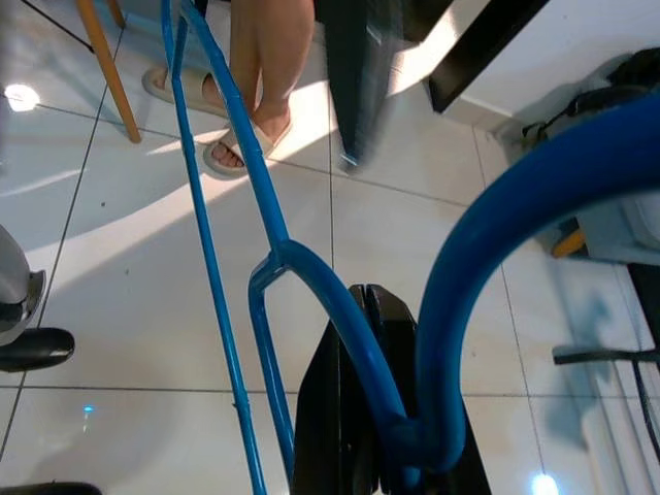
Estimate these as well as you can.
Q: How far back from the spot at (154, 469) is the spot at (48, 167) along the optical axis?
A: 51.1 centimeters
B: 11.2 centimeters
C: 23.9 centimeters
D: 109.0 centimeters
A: B
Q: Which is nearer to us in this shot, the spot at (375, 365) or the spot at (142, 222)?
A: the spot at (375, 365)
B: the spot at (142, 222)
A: A
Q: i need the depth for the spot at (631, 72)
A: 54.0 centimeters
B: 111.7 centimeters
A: B
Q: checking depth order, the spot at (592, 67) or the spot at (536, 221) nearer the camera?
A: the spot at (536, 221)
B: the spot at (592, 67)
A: A
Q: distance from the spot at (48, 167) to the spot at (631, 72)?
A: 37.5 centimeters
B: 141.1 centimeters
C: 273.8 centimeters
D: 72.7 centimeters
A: B
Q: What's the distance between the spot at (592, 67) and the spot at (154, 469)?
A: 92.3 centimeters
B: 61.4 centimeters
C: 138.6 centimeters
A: C
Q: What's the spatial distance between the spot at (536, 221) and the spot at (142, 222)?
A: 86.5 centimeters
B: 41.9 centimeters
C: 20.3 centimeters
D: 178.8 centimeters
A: A
